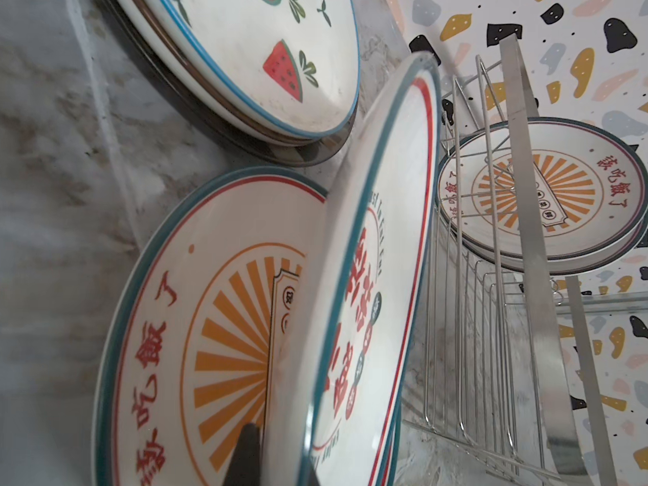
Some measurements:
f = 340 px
Relative to the camera, the orange-sunburst plate at (185, 350) sits at a depth of 4.9 inches.
Relative to the camera, the point at (321, 36) sits at a depth of 8.9 inches.
Relative to the camera, the point at (589, 47) sits at a depth of 19.9 inches.
Relative to the camera, the point at (595, 100) sits at a depth of 21.8 inches.
Relative to the camera, the point at (613, 369) sits at a depth of 31.8 inches.
